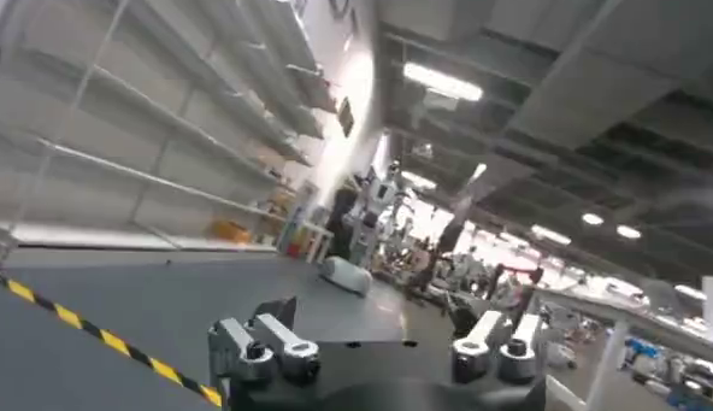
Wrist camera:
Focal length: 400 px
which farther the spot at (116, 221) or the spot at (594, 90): the spot at (594, 90)
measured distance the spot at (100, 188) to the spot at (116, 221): 0.26 meters
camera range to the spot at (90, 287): 1.45 meters
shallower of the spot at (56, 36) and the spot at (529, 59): the spot at (56, 36)
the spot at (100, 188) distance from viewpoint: 1.96 meters
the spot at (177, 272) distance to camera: 2.18 meters
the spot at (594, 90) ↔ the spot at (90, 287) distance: 4.88 meters
